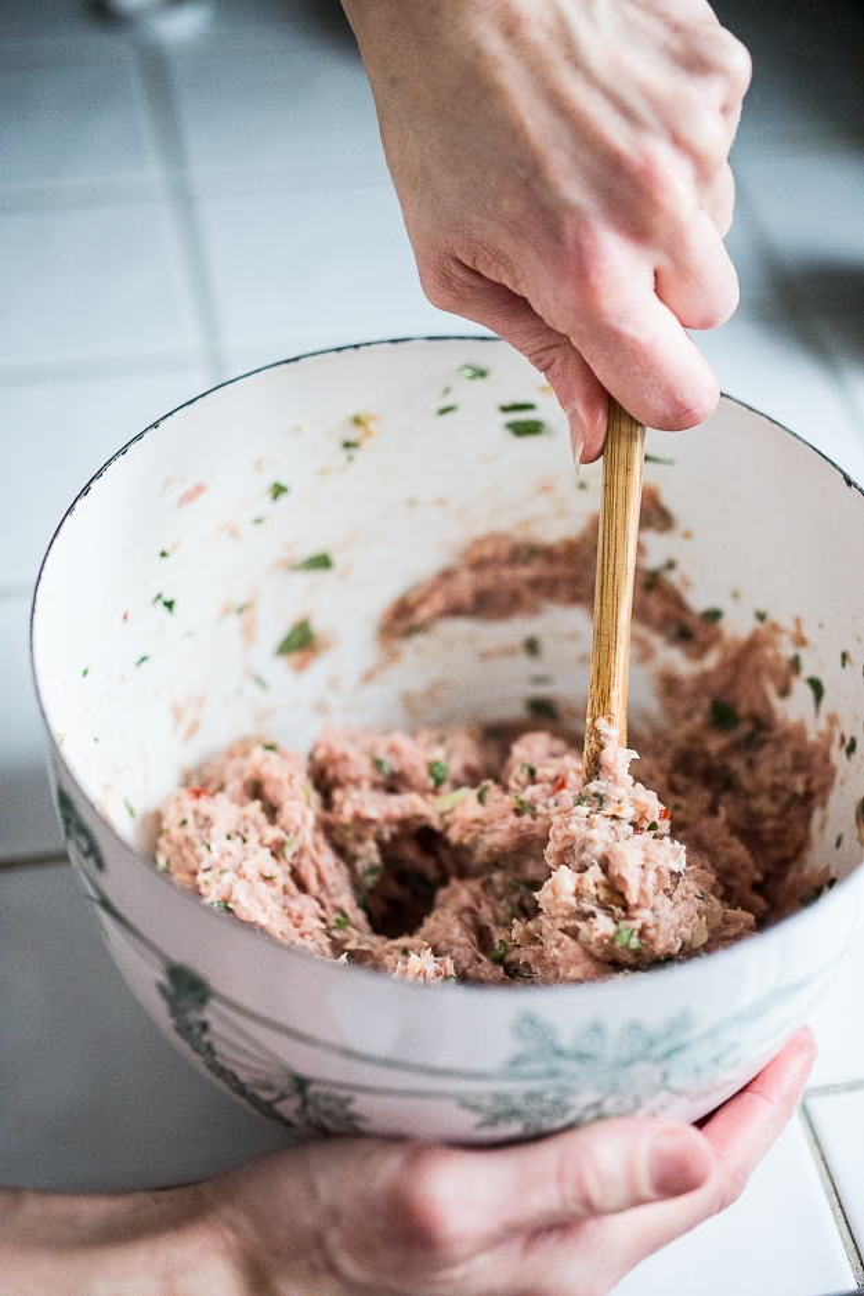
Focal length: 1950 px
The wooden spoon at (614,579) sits 49.1 cm from the camera.
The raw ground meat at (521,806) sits 52.8 cm from the camera.
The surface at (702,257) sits 43.7 cm from the camera.
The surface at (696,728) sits 57.4 cm from the camera.
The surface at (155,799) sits 53.3 cm from the camera.
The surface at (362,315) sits 69.8 cm from the camera.
